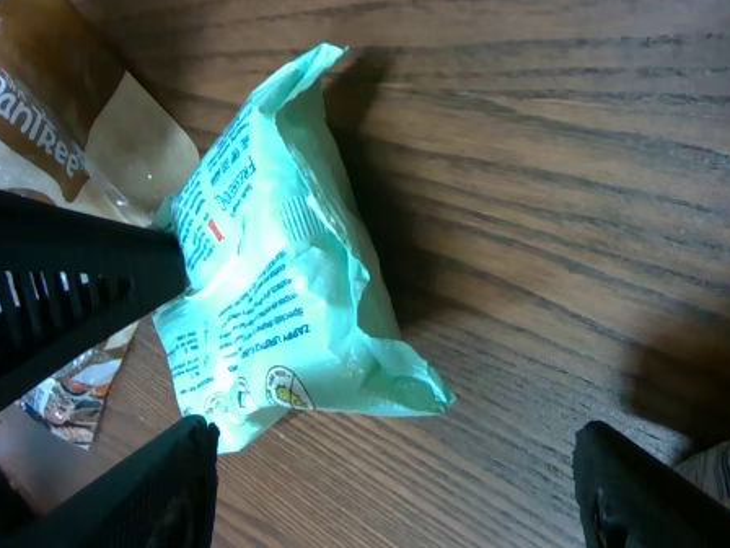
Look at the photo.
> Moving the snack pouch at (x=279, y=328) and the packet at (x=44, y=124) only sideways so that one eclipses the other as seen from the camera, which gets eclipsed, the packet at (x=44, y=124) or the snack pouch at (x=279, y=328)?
The packet.
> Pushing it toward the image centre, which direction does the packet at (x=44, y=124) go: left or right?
Right.
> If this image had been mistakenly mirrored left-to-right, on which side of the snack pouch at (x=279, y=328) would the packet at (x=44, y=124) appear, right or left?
Right.
